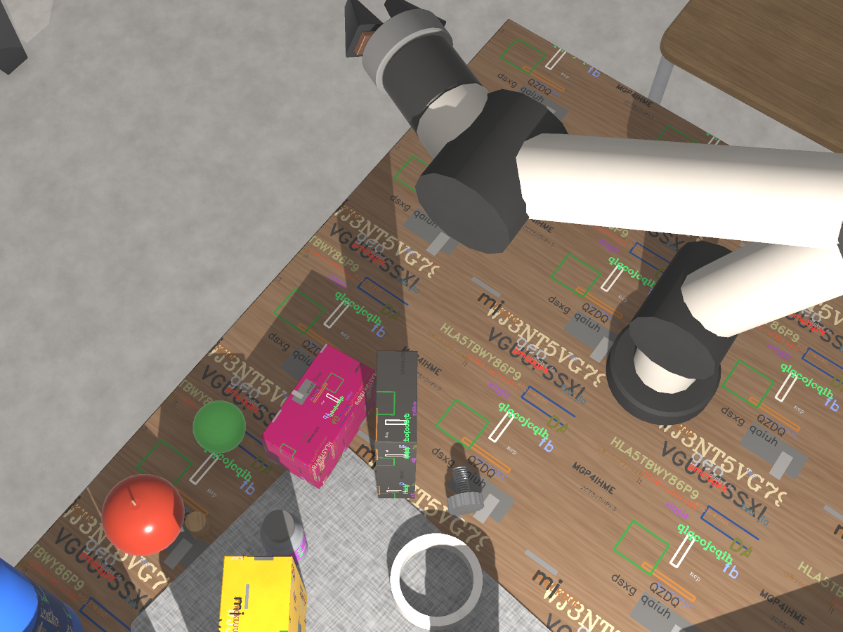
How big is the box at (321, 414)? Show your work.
Physical size ≈ 13.8 cm
Endpoints: (286, 469), (357, 360)
Size in the image = √((357 - 286)² + (469 - 360)²) = 130 px
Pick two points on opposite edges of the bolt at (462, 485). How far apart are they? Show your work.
Physical size ≈ 5.0 cm
Endpoints: (459, 466), (467, 513)
Size in the image = √((467 - 459)² + (513 - 466)²) = 48 px
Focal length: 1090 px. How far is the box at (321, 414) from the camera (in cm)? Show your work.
Distance = focal length · physical size / size in the image = 1090 · 13.8 / 130 = 115.7 cm
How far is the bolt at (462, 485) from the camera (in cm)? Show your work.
Distance = focal length · physical size / size in the image = 1090 · 5.0 / 48 = 113.5 cm
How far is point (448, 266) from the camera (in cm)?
130.3
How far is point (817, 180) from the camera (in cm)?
79.4
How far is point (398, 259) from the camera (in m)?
1.31
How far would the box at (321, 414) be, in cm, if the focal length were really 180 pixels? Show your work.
Distance = focal length · physical size / size in the image = 180 · 13.8 / 130 = 19.1 cm
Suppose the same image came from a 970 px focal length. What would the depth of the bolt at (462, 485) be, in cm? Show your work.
Distance = focal length · physical size / size in the image = 970 · 5.0 / 48 = 101.0 cm
